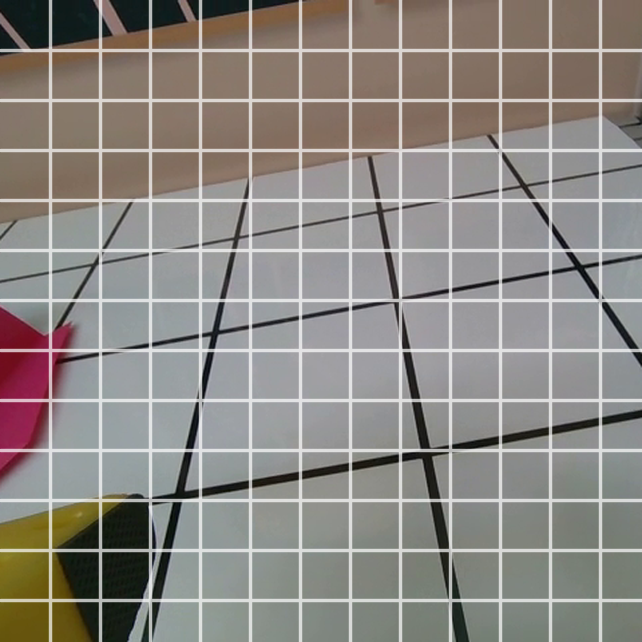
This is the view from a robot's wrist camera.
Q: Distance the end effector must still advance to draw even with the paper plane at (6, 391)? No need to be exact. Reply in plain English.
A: The remaining forward travel before the fingers are even with the paper plane at (6, 391) is 16 cm.
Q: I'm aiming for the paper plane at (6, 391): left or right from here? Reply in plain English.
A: Measured against the claw, the paper plane at (6, 391) lies left.
